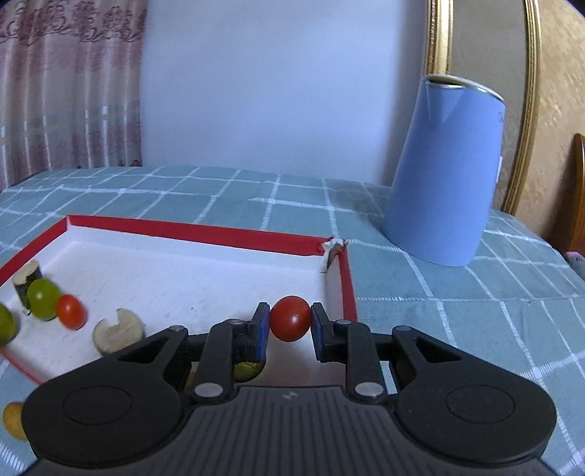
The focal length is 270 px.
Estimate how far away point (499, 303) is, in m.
0.23
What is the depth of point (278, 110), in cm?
92.2
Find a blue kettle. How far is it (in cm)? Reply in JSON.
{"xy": [444, 171], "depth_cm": 27.2}
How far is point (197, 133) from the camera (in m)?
1.06
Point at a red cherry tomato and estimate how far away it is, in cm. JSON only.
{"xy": [290, 318], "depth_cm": 12.3}
